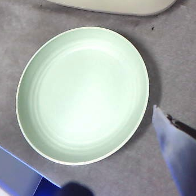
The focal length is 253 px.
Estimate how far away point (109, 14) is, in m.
0.414
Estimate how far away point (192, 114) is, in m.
0.308
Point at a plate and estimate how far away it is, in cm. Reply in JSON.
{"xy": [83, 96], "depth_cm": 37.5}
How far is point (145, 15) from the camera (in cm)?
36.8
